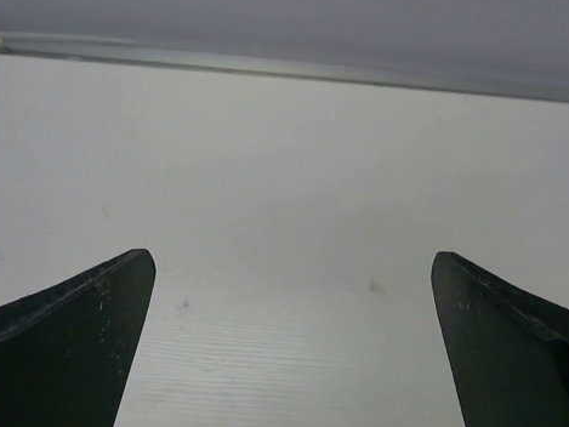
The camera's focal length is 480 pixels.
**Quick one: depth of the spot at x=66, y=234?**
19.6 inches.

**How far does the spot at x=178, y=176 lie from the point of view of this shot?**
20.8 inches.

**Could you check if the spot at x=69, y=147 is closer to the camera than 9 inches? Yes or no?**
No.

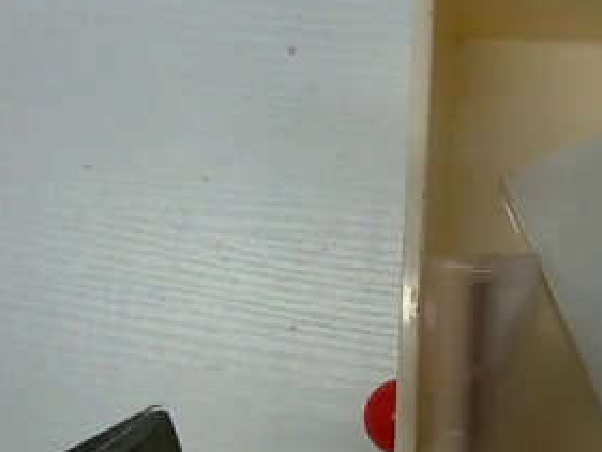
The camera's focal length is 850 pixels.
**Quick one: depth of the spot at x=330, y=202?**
9.9 inches.

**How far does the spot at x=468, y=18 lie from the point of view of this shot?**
9.2 inches.

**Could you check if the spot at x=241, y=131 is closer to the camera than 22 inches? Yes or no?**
Yes.

